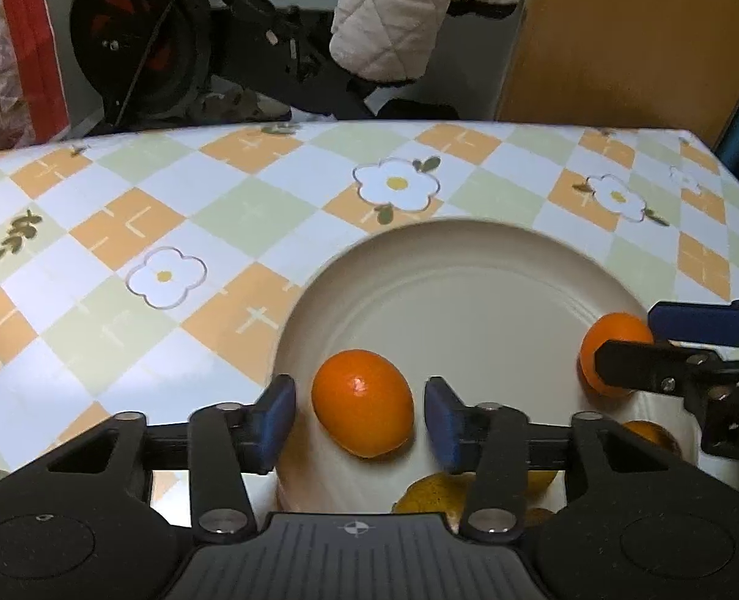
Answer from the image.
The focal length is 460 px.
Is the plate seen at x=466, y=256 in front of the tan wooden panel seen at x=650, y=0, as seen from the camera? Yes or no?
Yes
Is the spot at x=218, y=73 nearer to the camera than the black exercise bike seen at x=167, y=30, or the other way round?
The black exercise bike seen at x=167, y=30
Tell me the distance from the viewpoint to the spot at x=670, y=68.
Roughly 42.6 centimeters
